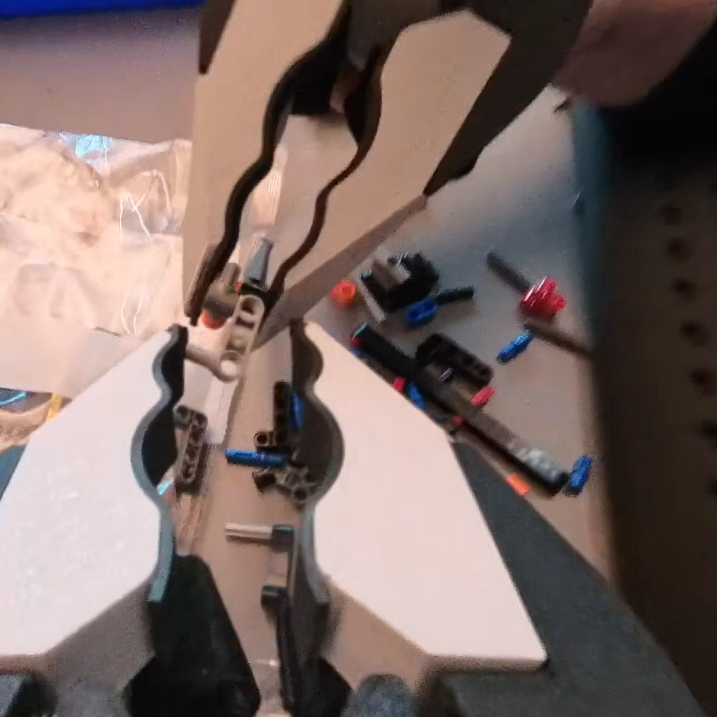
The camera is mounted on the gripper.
1. What's the camera's distance to the spot at (537, 207) (inches)? Answer in JSON.
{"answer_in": 12.4}
2. What's the camera's distance to the spot at (213, 486) (inches)? Answer in JSON.
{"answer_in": 8.6}
3. What's the camera's distance to the spot at (643, 534) (inches)? Answer in JSON.
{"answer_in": 8.2}
4. What's the camera's distance to the spot at (695, 177) (inches)? Answer in JSON.
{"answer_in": 11.7}
5. What's the camera's distance to the spot at (659, 573) (inches)? Answer in JSON.
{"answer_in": 7.9}
6. What's the camera's distance to the spot at (684, 111) (inches)? Answer in JSON.
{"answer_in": 11.2}
7. Quick one: depth of the spot at (453, 102) (inches)? Answer in JSON.
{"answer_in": 6.0}
8. I'm wondering how far the spot at (659, 573) is from the spot at (695, 177). Answer in inches. Answer in JSON.
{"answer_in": 7.3}
